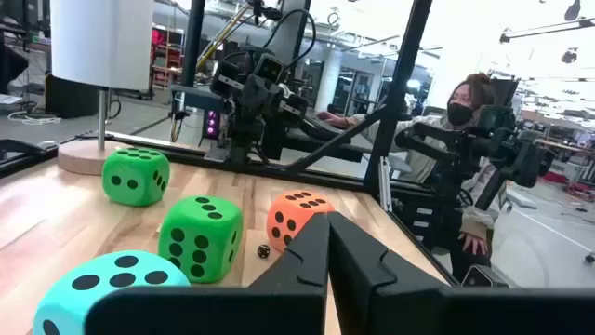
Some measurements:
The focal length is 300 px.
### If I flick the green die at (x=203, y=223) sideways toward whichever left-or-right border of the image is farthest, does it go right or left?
right

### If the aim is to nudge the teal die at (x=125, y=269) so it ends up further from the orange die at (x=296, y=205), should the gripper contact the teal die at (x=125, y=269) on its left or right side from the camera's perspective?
right

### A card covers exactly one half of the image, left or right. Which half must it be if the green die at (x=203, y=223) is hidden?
left

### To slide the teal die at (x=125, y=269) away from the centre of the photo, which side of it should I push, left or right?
right

